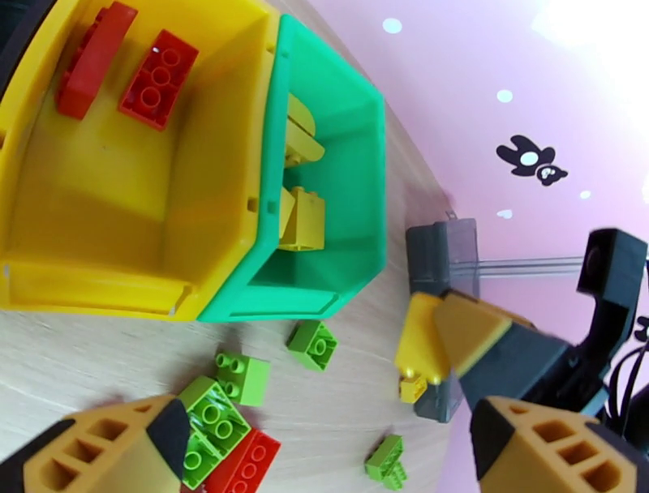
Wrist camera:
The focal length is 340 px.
Is my end effector aligned on the yellow container at 105,202 inside 2 inches?
no
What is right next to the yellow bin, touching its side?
A green bin is right next to it.
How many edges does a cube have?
A cube has twelve edges.
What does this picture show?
A robot's wrist or gripper camera looks down at a wooden-looking surface with colourful toy bricks, some loose and some in plastic bins, beside a pink patterned surface.
How far must the jaws travel forward to reach the level of the yellow container at 105,202? I need it in inches. A rough figure will do. Reply in plain English.
Around 4 inches forward.
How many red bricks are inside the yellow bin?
There are two red bricks inside the yellow bin.
